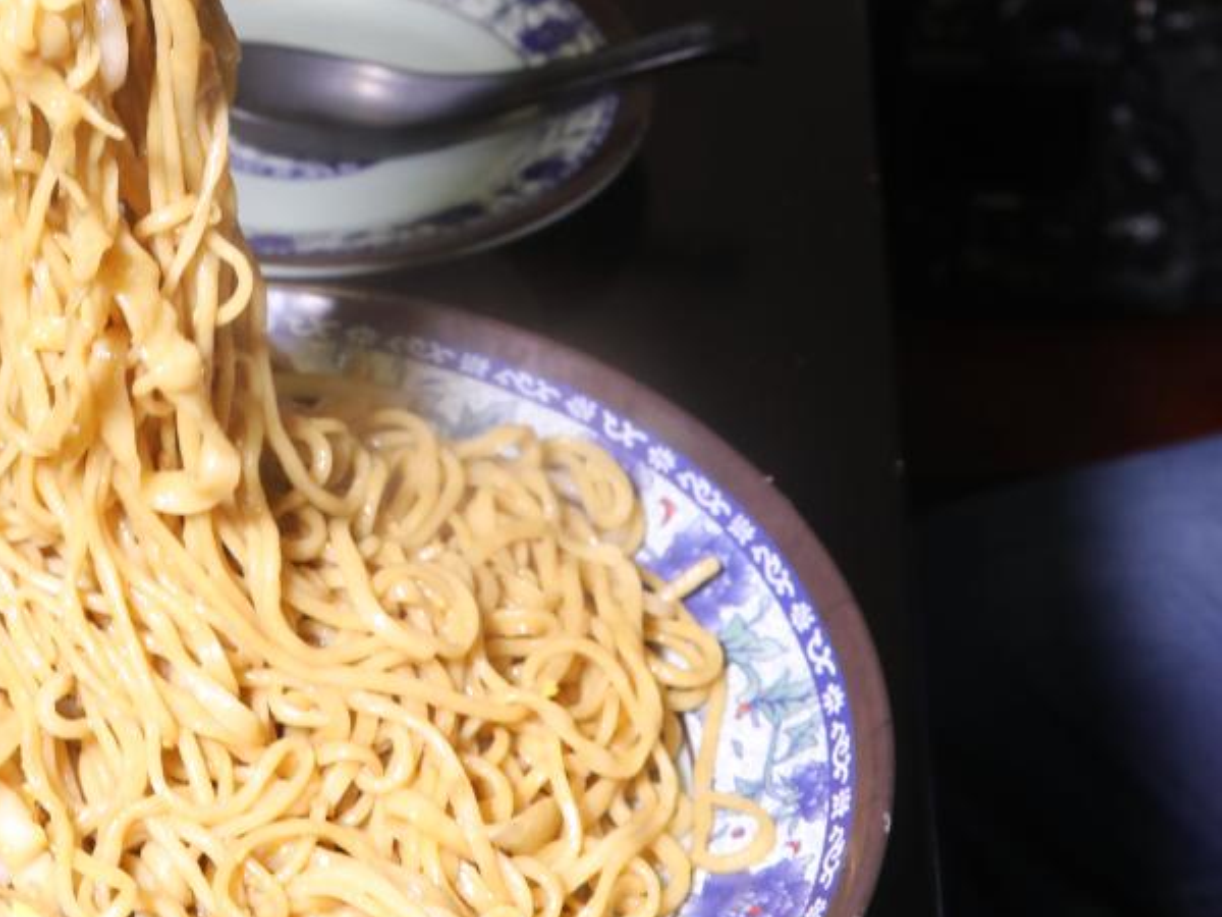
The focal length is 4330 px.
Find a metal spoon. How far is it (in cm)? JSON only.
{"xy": [436, 104], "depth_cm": 105.8}
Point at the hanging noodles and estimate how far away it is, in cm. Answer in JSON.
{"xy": [141, 528], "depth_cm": 87.2}
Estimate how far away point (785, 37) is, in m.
1.185
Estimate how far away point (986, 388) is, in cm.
176.1
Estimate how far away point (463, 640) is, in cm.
88.2
